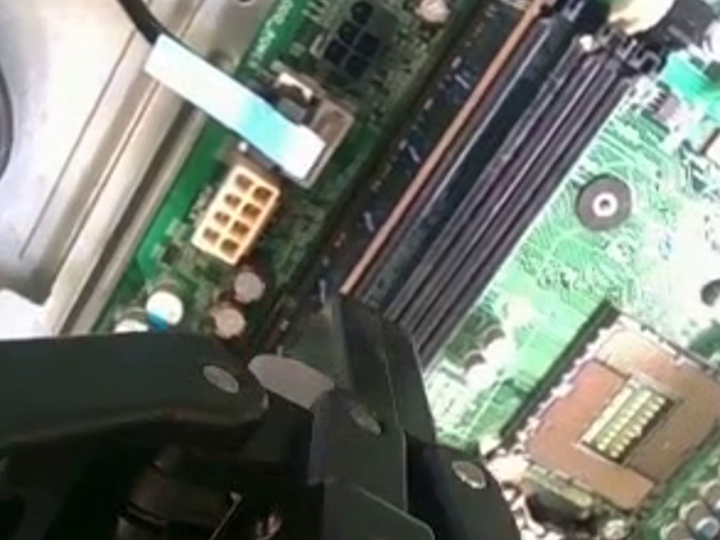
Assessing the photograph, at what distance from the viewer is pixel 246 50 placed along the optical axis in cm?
19.6

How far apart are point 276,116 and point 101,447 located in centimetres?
9.8

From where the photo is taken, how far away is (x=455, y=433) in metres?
0.230

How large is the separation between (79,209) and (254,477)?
127 mm

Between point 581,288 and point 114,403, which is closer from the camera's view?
point 114,403

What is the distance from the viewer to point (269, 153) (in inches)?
7.14

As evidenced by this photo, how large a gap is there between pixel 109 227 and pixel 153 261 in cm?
1.6

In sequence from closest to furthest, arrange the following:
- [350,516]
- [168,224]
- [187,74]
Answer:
[350,516], [187,74], [168,224]

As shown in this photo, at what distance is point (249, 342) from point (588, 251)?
0.251 ft

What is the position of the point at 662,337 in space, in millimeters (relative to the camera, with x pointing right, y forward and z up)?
(69, 223, -16)

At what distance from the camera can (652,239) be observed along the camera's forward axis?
0.216m

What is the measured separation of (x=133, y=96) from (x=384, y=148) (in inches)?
2.22

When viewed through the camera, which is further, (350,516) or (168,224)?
(168,224)

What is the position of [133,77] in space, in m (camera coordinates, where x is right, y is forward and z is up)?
(-0.048, 0.210, 0.040)

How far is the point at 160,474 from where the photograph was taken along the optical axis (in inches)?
4.04

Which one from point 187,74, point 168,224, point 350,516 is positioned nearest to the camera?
point 350,516

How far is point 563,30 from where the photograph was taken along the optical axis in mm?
195

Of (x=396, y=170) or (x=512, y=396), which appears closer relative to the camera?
(x=396, y=170)

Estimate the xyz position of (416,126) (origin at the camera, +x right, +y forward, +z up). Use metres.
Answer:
(0.010, 0.188, 0.027)

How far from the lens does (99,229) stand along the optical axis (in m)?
0.215

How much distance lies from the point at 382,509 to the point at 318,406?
0.086 ft

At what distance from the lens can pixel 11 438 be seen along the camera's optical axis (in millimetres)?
82

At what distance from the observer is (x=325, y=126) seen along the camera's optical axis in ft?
0.633
